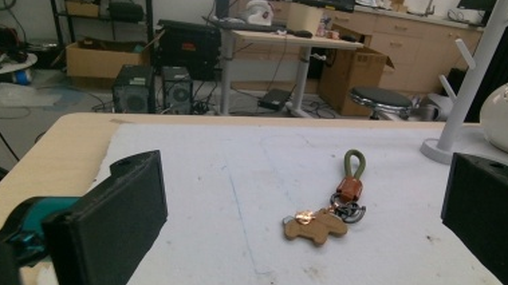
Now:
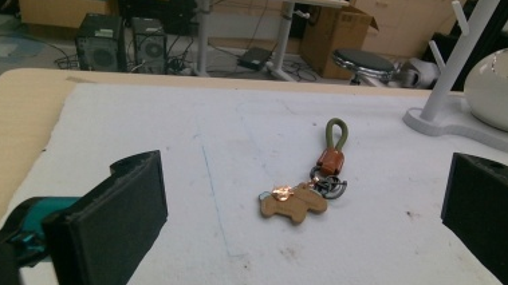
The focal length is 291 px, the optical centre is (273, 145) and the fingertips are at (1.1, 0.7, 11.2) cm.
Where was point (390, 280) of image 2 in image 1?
out of view
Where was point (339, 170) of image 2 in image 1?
[358, 197]
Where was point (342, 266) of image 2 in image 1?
out of view
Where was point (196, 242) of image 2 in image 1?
[226, 260]
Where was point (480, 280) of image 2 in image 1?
out of view
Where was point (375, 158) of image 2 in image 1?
[394, 186]
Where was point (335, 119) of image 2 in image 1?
[353, 150]
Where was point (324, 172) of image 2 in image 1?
[344, 199]
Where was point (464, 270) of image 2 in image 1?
out of view
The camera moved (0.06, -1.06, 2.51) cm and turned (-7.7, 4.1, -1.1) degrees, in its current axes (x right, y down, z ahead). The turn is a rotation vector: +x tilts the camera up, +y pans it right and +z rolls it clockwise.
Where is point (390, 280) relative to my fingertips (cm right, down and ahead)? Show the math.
In image 1: out of view, so can't triangulate
Depth by eye ≈ 20.2 cm
Right of the camera = (x - centre x) * depth / focal length = (390 - 273) * 20.2 / 291 = 8.1 cm
Down from the camera = (y - centre y) * depth / focal length = (280 - 145) * 20.2 / 291 = 9.4 cm
From the fingertips = (right, down, depth) - fingertips = (8.1, 9.4, 20.2) - (1.1, 0.7, 11.2) = (7.0, 8.7, 9.0) cm
Between the fingers? no
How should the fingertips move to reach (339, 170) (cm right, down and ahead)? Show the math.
In image 1: (358, 197)
Lens distortion: small
Without the rotation = (358, 197) rotated by (7.7, -4.1, 1.1) degrees = (334, 158)
Disparity in y = 158 - 170 = -12 px
Pixels from centre = 158 - 145 = 13 px
Depth = (focal length * move down - pixels from centre * move ahead) / disparity = (291 * (-1.06) - 13 * 2.51) / (-12) = (-308.46 - 32.63) / (-12) = -341.09 / (-12) = 28.4 cm
Right of the camera = (x - centre x) * depth / focal length = (339 - 273) * 28.4 / 291 = 6.4 cm
Down from the camera = (y - centre y) * depth / focal length = (170 - 145) * 28.4 / 291 = 2.4 cm
From the fingertips = (right, down, depth) - fingertips = (6.4, 2.4, 28.4) - (1.1, 0.7, 11.2) = (5.3, 1.7, 17.2) cm
Between the fingers? no
